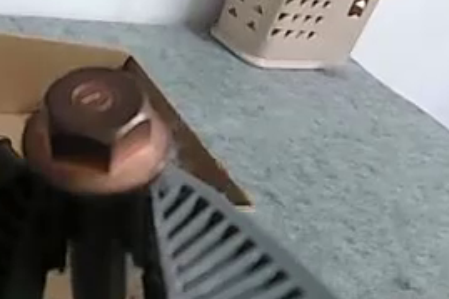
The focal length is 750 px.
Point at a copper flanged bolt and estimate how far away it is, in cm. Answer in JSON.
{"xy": [94, 139], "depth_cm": 9.6}
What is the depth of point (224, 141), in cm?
51.7
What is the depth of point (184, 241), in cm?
9.6
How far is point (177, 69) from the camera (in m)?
0.607
